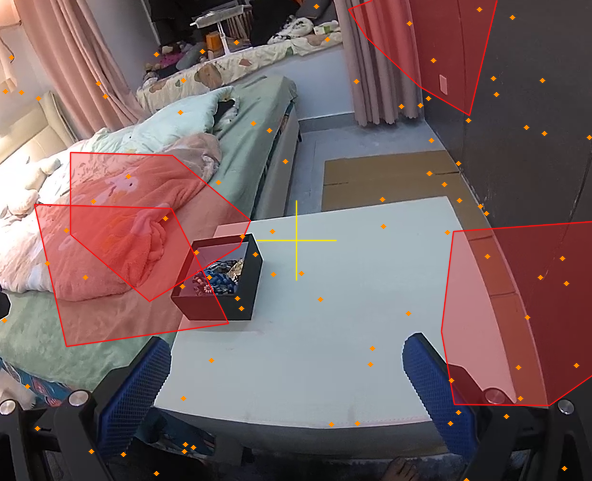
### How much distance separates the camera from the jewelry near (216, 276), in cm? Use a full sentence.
Seen from the camera, the jewelry near (216, 276) lies at a depth of 42.9 centimetres.

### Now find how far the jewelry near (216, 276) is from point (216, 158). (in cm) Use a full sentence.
Point (216, 158) and the jewelry near (216, 276) sit about 50.5 centimetres from each other.

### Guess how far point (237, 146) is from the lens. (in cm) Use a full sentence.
The distance from the camera to point (237, 146) is 88.0 centimetres.

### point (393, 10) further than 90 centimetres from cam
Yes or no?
yes

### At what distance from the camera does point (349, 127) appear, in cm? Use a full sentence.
Relative to the camera, point (349, 127) sits at a depth of 186.6 centimetres.

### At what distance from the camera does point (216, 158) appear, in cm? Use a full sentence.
From the lens, point (216, 158) is about 82.2 centimetres away.

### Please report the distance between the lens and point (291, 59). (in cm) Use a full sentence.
Point (291, 59) appears at a camera distance of 160.7 centimetres.

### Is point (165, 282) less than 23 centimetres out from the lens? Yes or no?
no

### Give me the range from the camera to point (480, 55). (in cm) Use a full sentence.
The z-distance from the camera to point (480, 55) is 73.2 centimetres.

